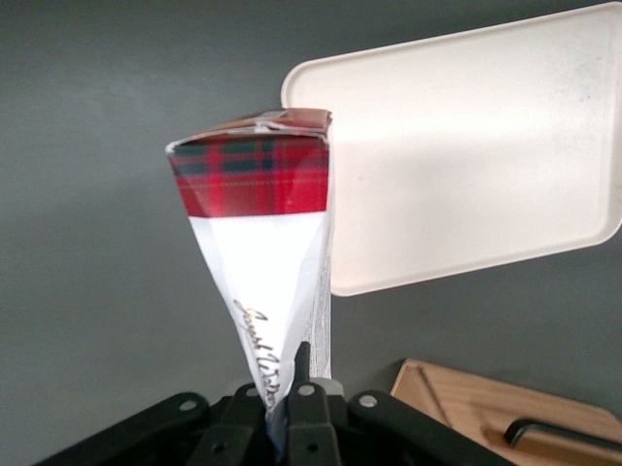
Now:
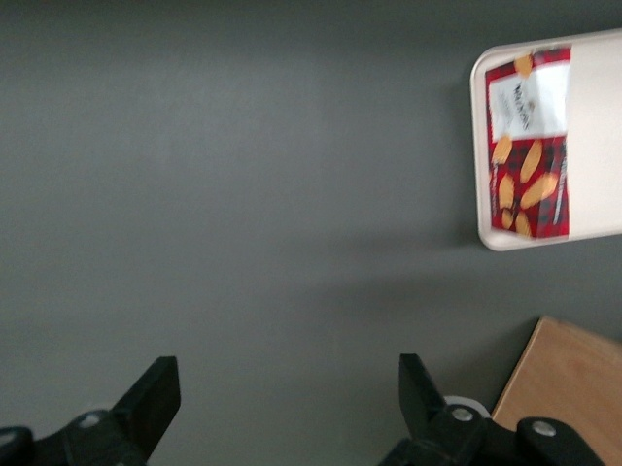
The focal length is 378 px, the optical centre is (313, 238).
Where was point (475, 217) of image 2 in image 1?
hidden
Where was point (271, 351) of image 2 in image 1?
[106, 415]
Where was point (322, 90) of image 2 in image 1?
[99, 127]
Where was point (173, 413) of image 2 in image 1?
on the gripper
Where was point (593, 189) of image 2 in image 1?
[452, 222]
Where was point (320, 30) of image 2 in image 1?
[79, 51]
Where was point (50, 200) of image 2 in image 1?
out of view
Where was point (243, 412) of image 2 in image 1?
out of view
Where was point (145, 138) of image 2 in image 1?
out of view
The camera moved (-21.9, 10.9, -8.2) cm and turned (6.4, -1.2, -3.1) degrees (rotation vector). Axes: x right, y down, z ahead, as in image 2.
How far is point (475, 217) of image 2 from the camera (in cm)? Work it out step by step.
Same point in image 1: hidden, so can't triangulate
Estimated depth ≈ 53.1 cm
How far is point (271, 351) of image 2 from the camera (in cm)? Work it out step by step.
Same point in image 1: (106, 415)
Lens distortion: small
Corrected for the turn = (106, 415) rotated by (-6.4, 1.2, 3.1) degrees = (93, 455)
Disparity in x = 93 - 271 = -178 px
Pixels from centre = 93 - 313 = -220 px
Depth = (focal length * move right - pixels from centre * move ahead) / disparity = (378 * (-21.9) - (-220) * (-8.2)) / (-178) = (-8278.2 - 1804) / (-178) = -10082.2 / (-178) = 56.6 cm
